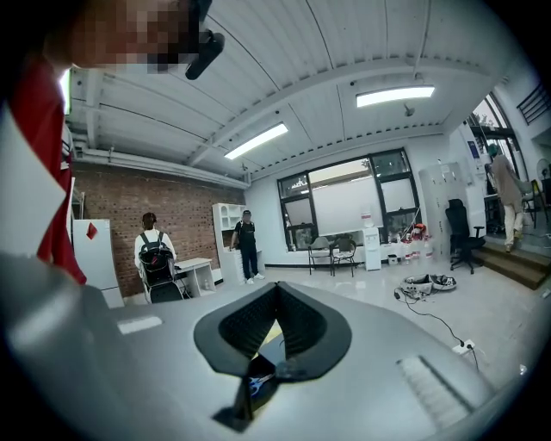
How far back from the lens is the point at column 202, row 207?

About 2.79 m.

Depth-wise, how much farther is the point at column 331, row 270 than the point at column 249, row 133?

About 0.51 m.

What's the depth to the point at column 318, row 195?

About 3.28 m.

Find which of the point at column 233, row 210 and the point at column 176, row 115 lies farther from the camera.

The point at column 233, row 210.

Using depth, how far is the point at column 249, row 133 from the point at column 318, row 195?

About 2.20 m.

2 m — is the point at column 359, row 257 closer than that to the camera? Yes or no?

No.

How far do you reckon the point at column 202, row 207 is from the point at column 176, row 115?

About 1.96 m.

